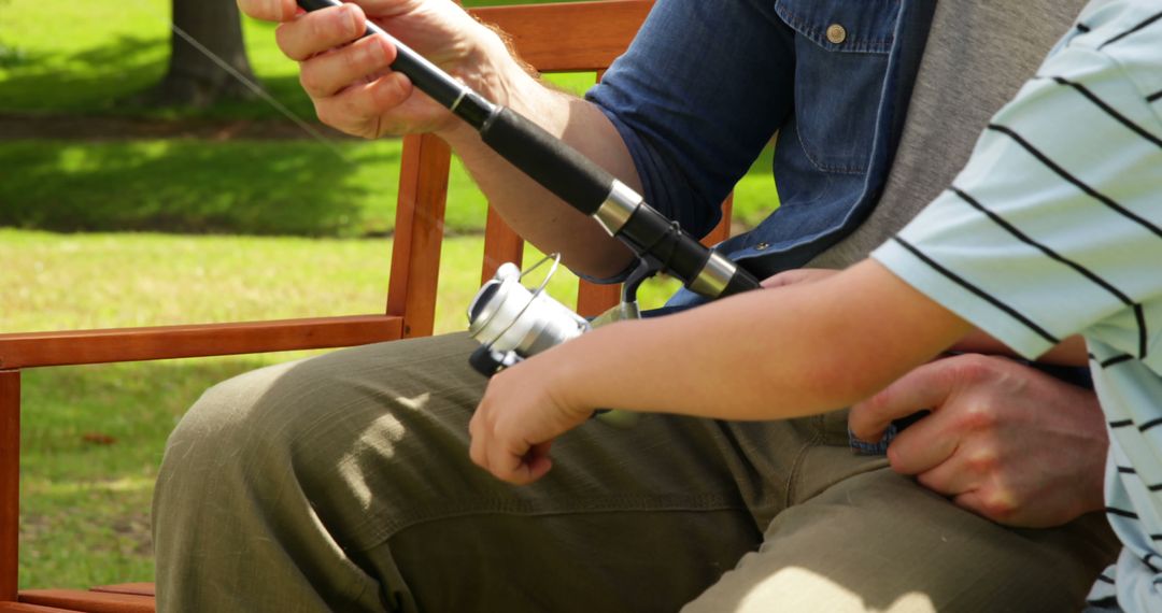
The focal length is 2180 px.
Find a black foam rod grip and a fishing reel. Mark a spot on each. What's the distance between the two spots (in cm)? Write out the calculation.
Black foam rod grip: at (548, 160), depth ≈ 115.6 cm
Fishing reel: at (530, 324), depth ≈ 113.2 cm
Gap across the image ≈ 8.7 cm
Depth gap = 115.6 − 113.2 = 2.4 cm
Straight-line distance = √(gap across the image² + depth gap²) = √(8.7² + 2.4²) = 9.0 cm
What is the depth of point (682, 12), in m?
1.38
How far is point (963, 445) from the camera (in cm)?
109.4
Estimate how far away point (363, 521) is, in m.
1.18
